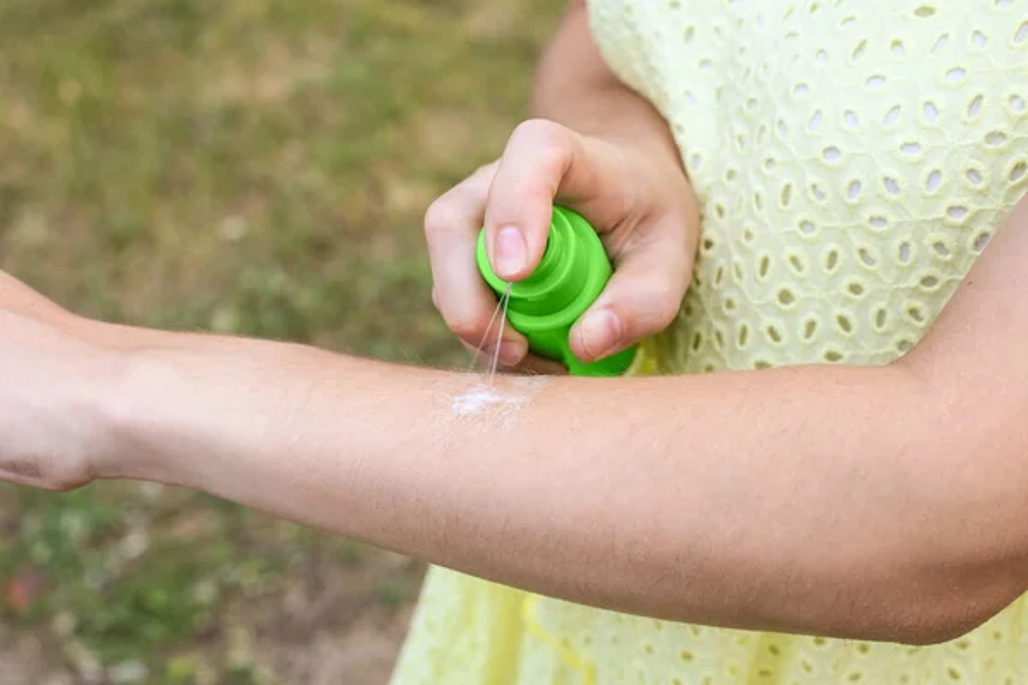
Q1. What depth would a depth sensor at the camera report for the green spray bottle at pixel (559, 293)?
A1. 52.5 centimeters

